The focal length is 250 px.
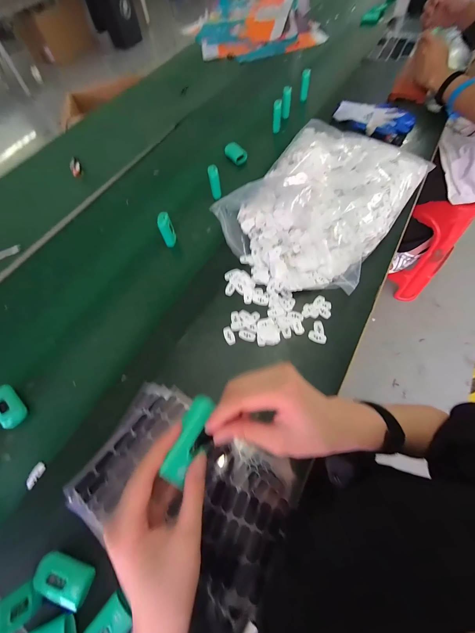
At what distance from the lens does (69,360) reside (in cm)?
52.7

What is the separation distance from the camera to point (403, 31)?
3.236ft

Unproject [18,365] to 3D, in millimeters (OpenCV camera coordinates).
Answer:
(-443, 99, 501)

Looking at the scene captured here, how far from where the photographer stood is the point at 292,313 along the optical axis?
47.2 centimetres

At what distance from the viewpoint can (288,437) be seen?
0.671 ft

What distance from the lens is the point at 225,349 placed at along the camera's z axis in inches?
17.94

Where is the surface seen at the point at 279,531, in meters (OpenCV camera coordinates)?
(0.054, 0.282, 0.324)

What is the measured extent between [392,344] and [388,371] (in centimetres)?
13.0

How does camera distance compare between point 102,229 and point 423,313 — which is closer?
point 102,229

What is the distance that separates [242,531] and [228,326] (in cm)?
30.0

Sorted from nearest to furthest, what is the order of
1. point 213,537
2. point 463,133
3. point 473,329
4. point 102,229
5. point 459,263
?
point 213,537, point 102,229, point 463,133, point 473,329, point 459,263

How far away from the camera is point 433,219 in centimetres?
92.3

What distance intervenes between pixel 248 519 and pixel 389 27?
170.2 cm

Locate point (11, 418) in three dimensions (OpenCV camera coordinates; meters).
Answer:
(-0.374, 0.170, 0.411)

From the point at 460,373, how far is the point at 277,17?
171.7 cm

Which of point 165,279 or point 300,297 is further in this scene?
point 165,279

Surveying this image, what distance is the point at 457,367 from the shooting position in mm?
1044

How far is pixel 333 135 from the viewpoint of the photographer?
24.45 inches

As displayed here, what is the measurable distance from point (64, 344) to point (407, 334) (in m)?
1.301

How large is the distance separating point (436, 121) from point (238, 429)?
0.980 m

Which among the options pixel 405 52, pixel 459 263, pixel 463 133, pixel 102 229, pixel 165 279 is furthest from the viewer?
pixel 459 263

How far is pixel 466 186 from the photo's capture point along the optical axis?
799mm

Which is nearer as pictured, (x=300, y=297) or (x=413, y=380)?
(x=300, y=297)
